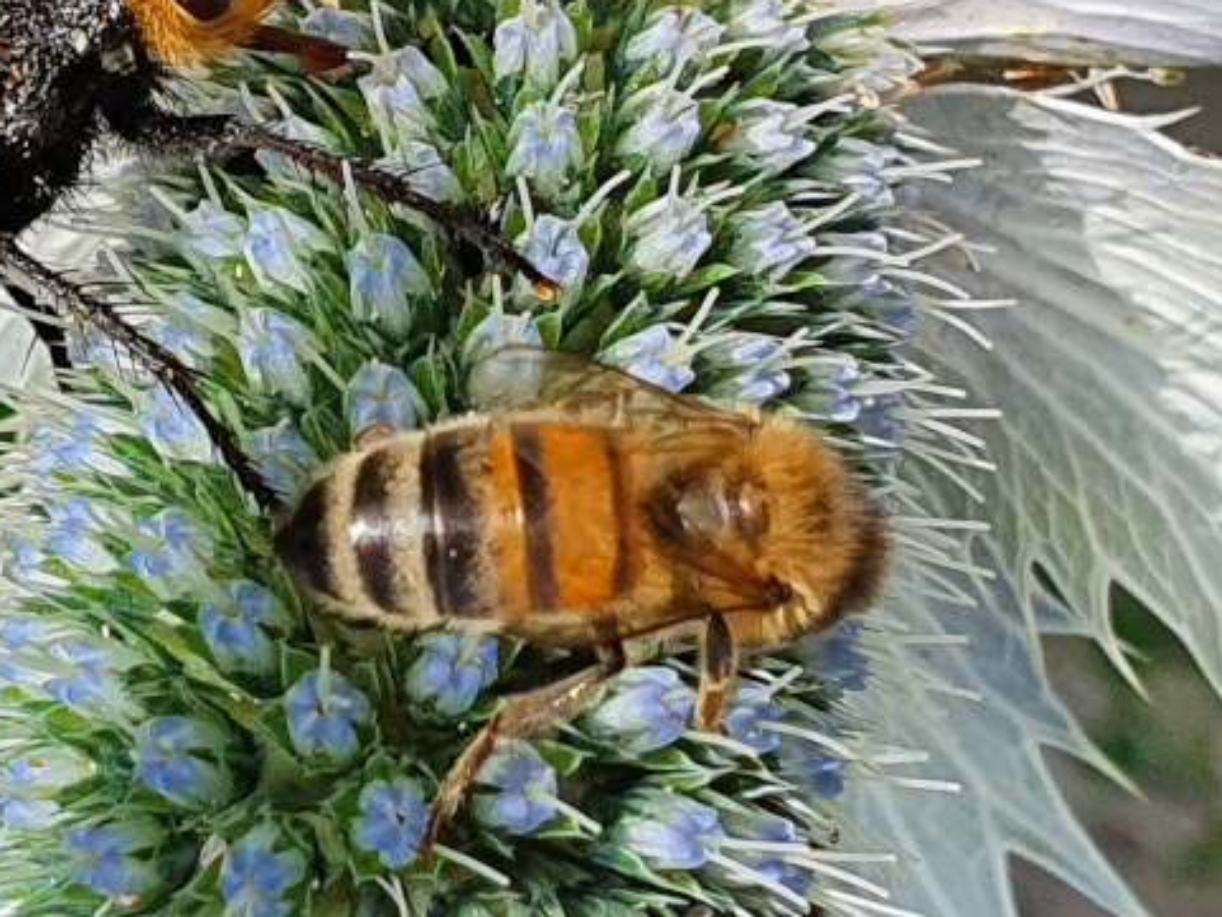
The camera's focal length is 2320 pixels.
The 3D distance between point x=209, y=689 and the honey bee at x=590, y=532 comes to 1.0 cm.
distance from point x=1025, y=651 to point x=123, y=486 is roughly 2.6 cm
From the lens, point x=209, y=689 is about 4.9 cm away.
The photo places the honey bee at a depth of 4.5 cm.
